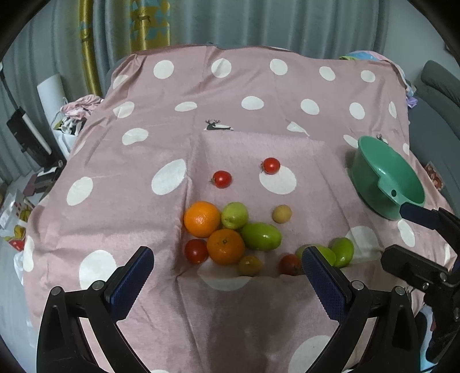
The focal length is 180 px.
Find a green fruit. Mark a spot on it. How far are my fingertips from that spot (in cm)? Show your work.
Where the fingertips would meet: at (228, 241), depth: about 13.1 cm
Green fruit: at (259, 236), depth: about 20.2 cm
Ahead = object depth - fingertip depth = 20.2 - 13.1 = 7.1 cm
Right of the fingertips: about 3.6 cm
Down from the fingertips: about 1.3 cm
Straight-line distance = sqrt(ahead^2 + right^2 + down^2) = sqrt(7.1^2 + 3.6^2 + 1.3^2) = 8.1 cm
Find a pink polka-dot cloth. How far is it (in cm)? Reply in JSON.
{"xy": [181, 114], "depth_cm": 44.2}
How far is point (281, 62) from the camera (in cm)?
47.4
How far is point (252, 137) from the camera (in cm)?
33.8
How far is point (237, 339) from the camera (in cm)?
13.3
